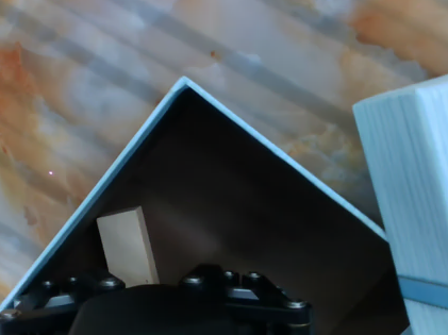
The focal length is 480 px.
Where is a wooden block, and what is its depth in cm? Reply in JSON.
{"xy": [123, 233], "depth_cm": 26.8}
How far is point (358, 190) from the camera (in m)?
0.260
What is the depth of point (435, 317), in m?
0.177
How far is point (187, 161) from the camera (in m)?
0.273
